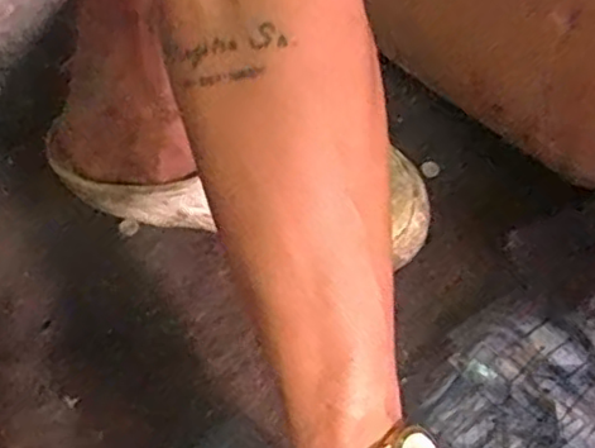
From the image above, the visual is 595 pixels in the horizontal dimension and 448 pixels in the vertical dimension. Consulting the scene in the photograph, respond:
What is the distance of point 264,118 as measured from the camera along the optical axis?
31.2 centimetres

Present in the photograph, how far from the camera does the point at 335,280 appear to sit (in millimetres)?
331

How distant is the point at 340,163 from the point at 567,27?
0.21 m

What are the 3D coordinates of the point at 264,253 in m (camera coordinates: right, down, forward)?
(-0.014, 0.013, 0.333)

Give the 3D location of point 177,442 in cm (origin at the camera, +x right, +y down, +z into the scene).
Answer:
(-7.7, 14.1, 50.1)

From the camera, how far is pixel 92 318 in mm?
556

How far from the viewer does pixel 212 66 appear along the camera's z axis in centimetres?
31.2

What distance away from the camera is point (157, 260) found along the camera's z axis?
22.49 inches

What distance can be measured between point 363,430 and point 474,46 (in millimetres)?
283

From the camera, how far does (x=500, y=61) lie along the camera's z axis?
511 millimetres

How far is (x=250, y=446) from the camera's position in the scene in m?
0.49

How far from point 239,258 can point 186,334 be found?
21.8 cm

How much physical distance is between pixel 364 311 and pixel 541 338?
22.5cm

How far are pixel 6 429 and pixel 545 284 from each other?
37.1 cm

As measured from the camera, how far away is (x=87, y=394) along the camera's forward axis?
0.53 meters

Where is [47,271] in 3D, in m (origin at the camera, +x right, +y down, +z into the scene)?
(-0.178, 0.035, 0.573)

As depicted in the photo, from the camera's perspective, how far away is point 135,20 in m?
0.48
